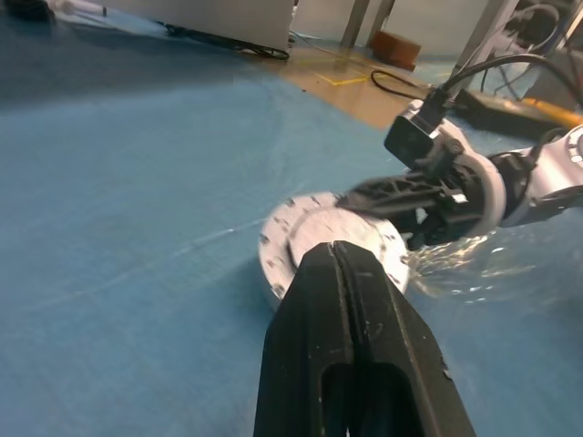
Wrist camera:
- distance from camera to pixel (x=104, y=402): 16.7 cm
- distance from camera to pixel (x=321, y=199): 24.0 cm
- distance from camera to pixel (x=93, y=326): 19.5 cm
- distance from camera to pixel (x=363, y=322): 6.4 cm
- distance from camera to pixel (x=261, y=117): 47.8 cm
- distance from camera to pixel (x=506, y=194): 27.0 cm
